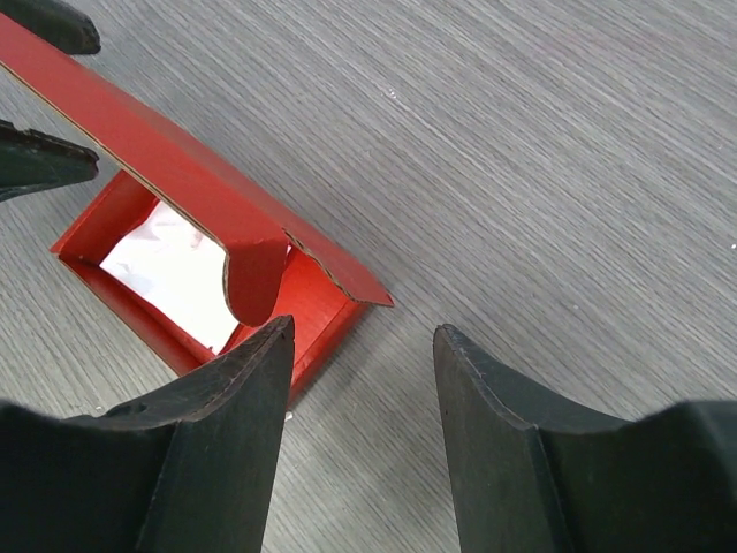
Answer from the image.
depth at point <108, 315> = 0.219 meters.
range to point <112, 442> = 0.046 meters.
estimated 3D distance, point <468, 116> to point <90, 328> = 0.211 meters.
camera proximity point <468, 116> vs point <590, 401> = Point <590, 401>.
